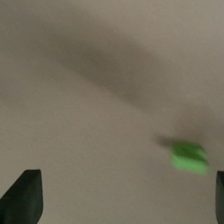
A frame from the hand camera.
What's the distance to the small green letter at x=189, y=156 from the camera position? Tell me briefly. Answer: Estimated at 9.0 inches.
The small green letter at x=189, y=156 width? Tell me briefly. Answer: Probably around 1.0 inches.
